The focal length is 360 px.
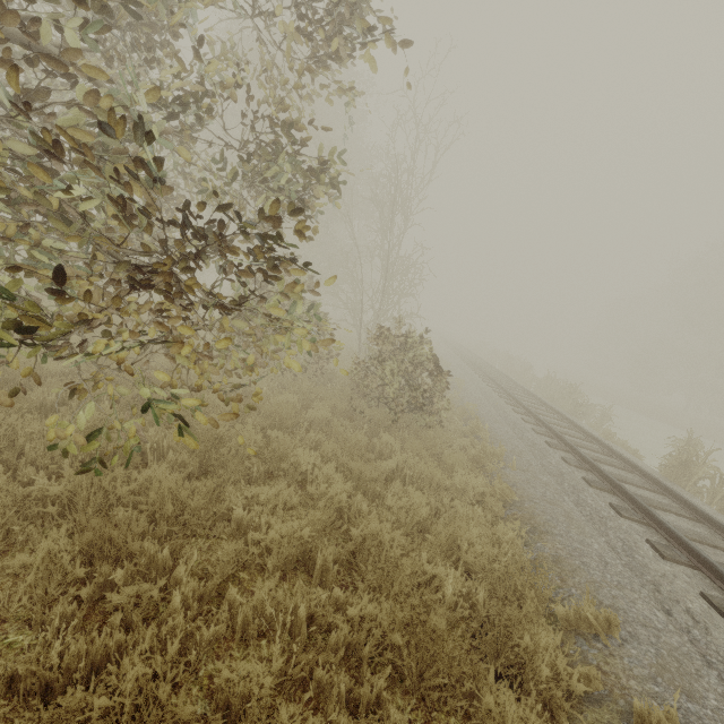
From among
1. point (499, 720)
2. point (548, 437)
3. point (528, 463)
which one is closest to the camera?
point (499, 720)

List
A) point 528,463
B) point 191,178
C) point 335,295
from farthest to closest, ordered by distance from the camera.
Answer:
1. point 335,295
2. point 528,463
3. point 191,178

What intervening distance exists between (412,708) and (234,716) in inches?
53.5

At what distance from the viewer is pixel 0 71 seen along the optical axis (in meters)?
6.06

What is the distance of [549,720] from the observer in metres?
2.88

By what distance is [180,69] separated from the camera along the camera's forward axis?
3607mm

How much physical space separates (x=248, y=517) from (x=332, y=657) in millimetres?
1645

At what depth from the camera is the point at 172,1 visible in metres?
5.15

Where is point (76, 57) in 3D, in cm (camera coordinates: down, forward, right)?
(-218, 259, -205)

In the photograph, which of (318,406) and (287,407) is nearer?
(287,407)

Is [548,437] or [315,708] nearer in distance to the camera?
[315,708]

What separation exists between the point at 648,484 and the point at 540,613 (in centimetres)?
616

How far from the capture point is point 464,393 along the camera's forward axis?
44.5 feet

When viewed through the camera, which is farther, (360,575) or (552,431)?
(552,431)

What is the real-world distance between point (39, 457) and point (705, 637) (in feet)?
23.2

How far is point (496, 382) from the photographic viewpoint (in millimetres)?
16234

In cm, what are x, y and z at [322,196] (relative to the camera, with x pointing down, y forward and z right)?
(-217, 475, -51)

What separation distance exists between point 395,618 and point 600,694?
1879 millimetres

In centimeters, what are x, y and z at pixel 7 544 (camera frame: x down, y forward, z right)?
(159, 316, -309)

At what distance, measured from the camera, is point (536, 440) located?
906 cm

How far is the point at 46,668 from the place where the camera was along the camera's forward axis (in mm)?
2264

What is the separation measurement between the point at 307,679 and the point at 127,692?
1.29 m

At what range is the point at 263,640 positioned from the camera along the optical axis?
2.99 meters
